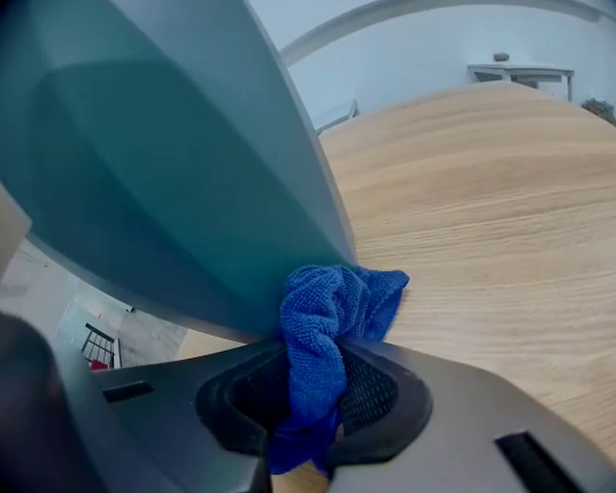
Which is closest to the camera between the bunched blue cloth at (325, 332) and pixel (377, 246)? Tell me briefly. The nearer one is the bunched blue cloth at (325, 332).
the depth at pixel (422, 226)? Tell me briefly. Roughly 5.6 inches.
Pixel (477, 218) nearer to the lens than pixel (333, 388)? no
